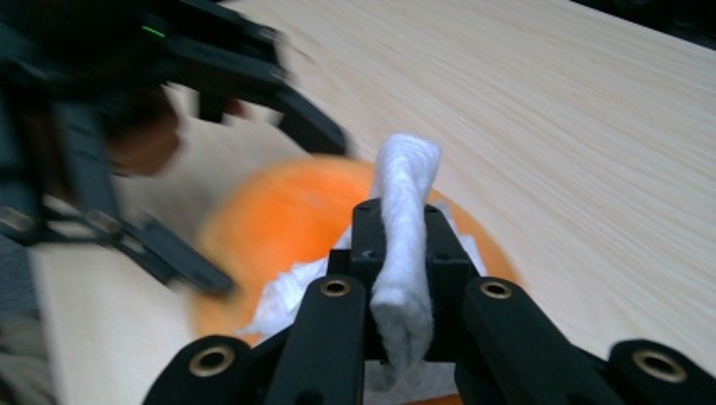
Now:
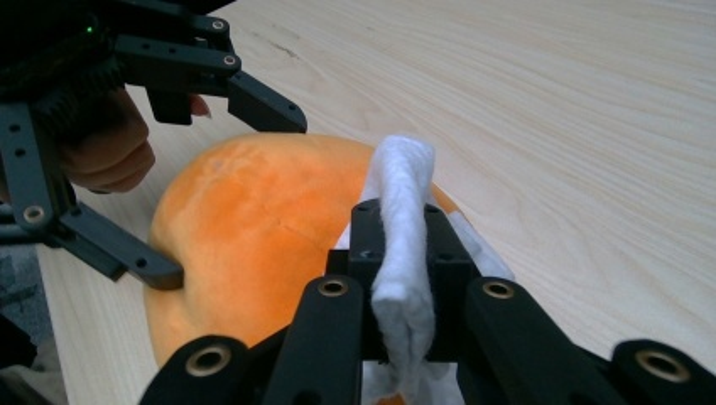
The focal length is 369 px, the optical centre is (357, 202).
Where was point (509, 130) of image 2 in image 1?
[518, 172]
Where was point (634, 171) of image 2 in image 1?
[628, 227]
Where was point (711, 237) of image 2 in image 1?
[691, 298]
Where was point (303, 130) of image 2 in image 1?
[342, 152]
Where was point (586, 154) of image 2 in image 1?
[587, 205]
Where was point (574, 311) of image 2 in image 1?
hidden
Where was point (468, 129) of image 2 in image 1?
[480, 164]
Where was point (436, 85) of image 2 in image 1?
[452, 116]
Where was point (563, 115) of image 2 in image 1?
[568, 164]
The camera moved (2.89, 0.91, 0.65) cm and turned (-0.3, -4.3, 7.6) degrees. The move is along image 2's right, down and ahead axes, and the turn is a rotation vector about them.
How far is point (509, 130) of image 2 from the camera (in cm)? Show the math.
Match in image 1: (518, 172)
Lens distortion: small
Corrected for the turn = (518, 172) rotated by (0.3, 4.3, -7.6) degrees = (546, 145)
Parallax in x = 546 - 509 = 37 px
Pixels from centre = 546 - 357 = 189 px
Depth = (focal length · move right - pixels from centre · move ahead) / parallax = (369 · 2.89 - 189 · 0.65) / 37 = (1066.41 - 122.85) / 37 = 943.56 / 37 = 25.5 cm
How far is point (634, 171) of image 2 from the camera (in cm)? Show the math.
Match in image 1: (628, 227)
Lens distortion: small
Corrected for the turn = (628, 227) rotated by (0.3, 4.3, -7.6) degrees = (674, 186)
Parallax in x = 674 - 634 = 40 px
Pixels from centre = 674 - 357 = 317 px
Depth = (focal length · move right - pixels from centre · move ahead) / parallax = (369 · 2.89 - 317 · 0.65) / 40 = (1066.41 - 206.05) / 40 = 860.36 / 40 = 21.5 cm
